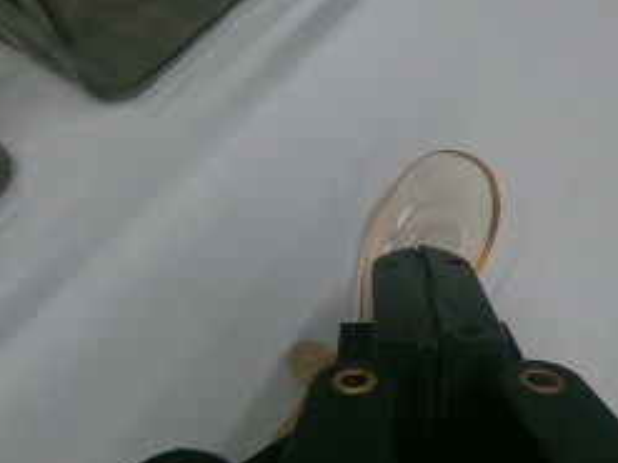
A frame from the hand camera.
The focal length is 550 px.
Depth of the surface at (93, 416) from the viewer?
Answer: 116 mm
Which is farther away in this picture, the surface at (278, 3) or the surface at (314, 314)?
Answer: the surface at (278, 3)
Would the surface at (38, 161) be more than 80 mm from the camera in this shot? Reply YES or NO.
Answer: YES
is the surface at (188, 264) further away than 60 mm from cam
Reply YES or NO.
Answer: YES
Estimate how far from the lens the surface at (216, 221) is.
Answer: 136 mm
From this vantage point, how far off is the surface at (324, 223)?
Answer: 134 mm
